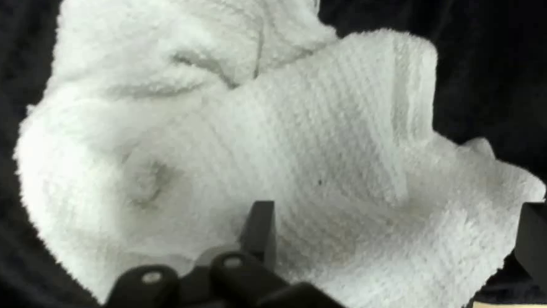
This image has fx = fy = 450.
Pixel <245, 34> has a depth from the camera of 0.18 m.
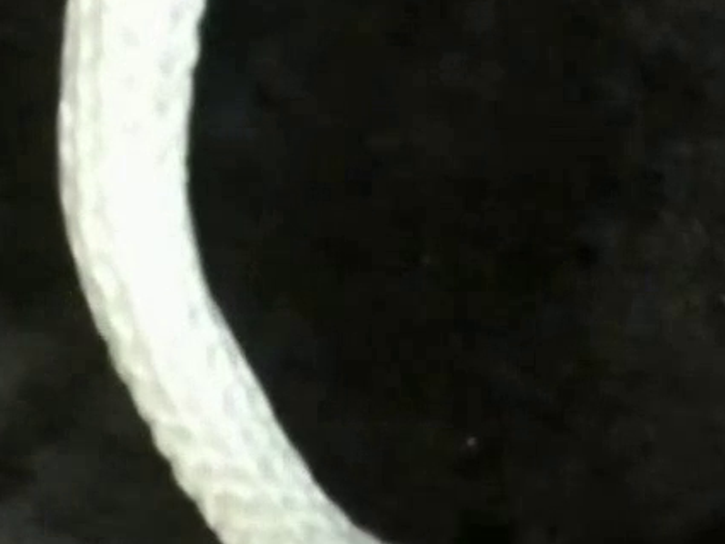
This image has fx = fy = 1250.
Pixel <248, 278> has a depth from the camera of 0.17 m.
